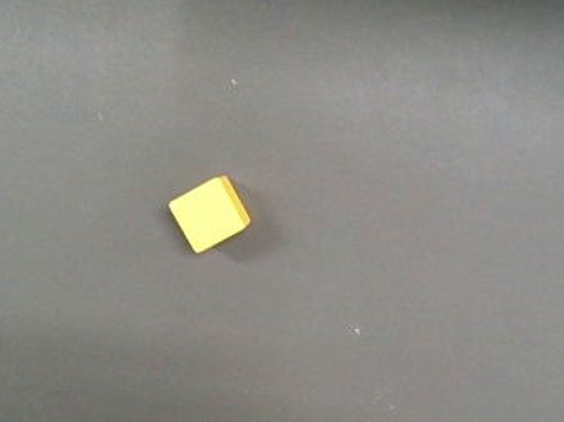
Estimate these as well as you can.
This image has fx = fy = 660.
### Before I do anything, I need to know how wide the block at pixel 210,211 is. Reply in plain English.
To grasp the block at pixel 210,211, the gripper must open about 5.5 cm.

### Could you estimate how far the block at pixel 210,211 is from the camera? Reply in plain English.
The depth of the block at pixel 210,211 is 56.2 cm.

